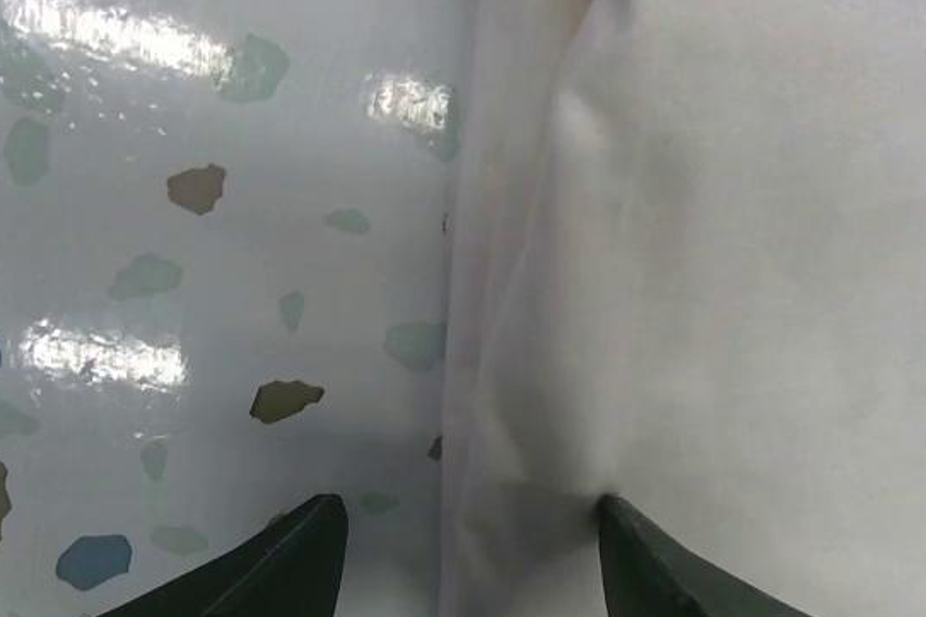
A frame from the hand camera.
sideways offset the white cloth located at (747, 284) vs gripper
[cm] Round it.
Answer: Right by 6 cm
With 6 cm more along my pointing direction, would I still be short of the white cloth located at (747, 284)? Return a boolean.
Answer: False
